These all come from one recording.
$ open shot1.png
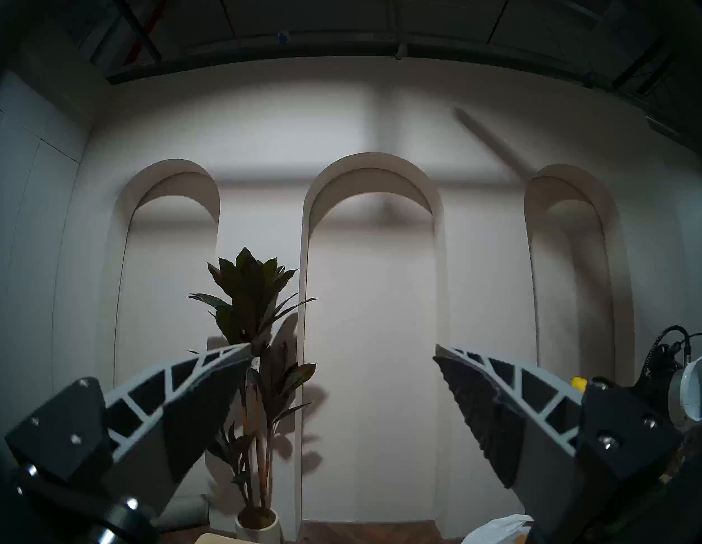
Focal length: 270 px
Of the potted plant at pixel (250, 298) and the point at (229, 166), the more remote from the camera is the point at (229, 166).
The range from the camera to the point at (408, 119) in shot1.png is 1.63 metres.
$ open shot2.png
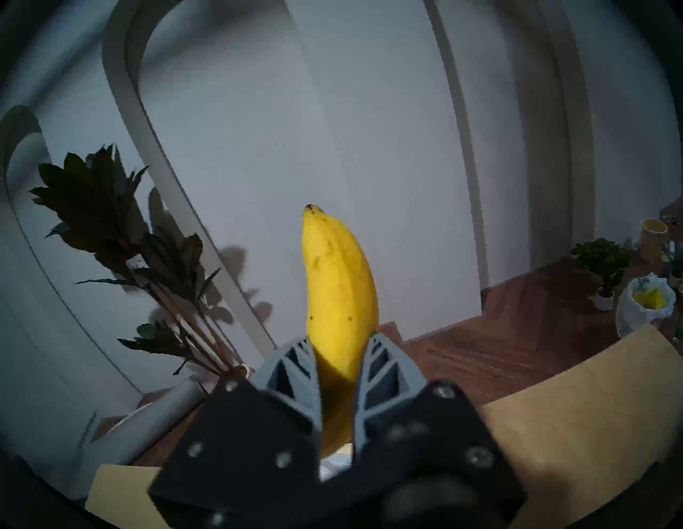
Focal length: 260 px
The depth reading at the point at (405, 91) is 0.96 metres.
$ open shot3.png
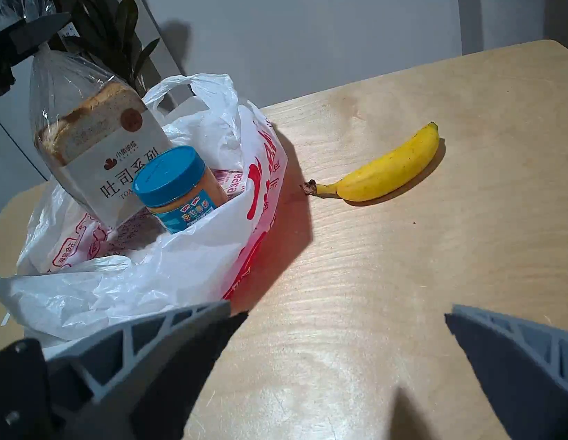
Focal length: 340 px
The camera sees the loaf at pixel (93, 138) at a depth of 0.35 metres.
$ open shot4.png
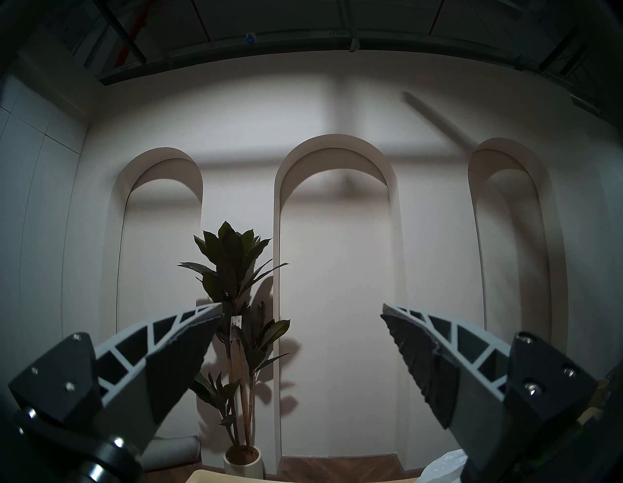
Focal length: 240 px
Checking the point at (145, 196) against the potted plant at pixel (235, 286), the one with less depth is the potted plant at pixel (235, 286).
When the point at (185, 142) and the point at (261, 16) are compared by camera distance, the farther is the point at (261, 16).
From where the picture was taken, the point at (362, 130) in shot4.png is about 1.57 metres away.
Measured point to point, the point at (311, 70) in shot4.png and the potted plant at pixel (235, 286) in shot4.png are 1.65 metres apart.
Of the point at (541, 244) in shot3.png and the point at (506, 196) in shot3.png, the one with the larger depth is the point at (506, 196) in shot3.png.
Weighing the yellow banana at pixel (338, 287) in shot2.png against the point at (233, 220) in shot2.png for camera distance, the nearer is the yellow banana at pixel (338, 287) in shot2.png.
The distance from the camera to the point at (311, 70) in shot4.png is 1.68 metres.
